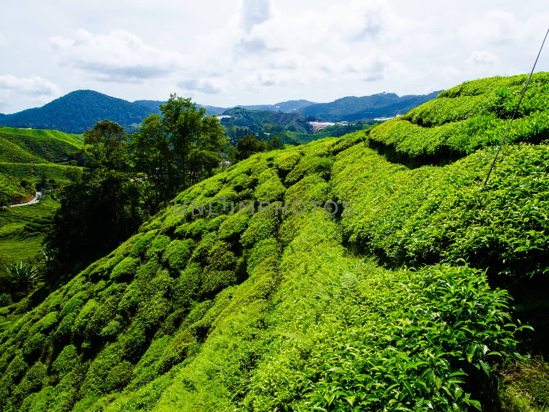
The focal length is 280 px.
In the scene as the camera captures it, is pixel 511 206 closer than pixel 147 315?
Yes

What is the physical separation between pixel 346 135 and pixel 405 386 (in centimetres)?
1622

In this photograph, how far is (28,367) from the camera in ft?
39.5

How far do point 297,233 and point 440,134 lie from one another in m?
5.64

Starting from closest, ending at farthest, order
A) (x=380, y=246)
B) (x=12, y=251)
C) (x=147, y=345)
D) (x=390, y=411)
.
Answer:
(x=390, y=411) < (x=380, y=246) < (x=147, y=345) < (x=12, y=251)

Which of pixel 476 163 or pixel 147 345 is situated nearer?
pixel 476 163

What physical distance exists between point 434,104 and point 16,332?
25.8 m

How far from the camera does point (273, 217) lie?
39.9 ft

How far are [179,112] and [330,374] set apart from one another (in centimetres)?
2771

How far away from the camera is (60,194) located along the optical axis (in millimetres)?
26309

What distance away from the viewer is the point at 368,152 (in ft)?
41.4

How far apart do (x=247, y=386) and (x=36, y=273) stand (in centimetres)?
4819

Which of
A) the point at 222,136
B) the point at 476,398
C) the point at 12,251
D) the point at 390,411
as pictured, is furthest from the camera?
the point at 12,251

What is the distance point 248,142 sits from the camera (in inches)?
1631

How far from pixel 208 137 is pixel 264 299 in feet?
89.8

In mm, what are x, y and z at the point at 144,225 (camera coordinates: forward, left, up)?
(19485, 9432, -1418)

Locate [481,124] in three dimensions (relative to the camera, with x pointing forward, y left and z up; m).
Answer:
(7.95, -5.75, 2.28)

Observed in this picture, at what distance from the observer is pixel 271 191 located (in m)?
14.0

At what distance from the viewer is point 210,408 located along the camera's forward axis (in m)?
5.17

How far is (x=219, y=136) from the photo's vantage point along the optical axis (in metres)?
36.1

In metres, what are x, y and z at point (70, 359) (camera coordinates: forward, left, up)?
(11.05, 8.50, -6.39)

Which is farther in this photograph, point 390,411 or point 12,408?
point 12,408

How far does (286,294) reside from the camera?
7201 mm
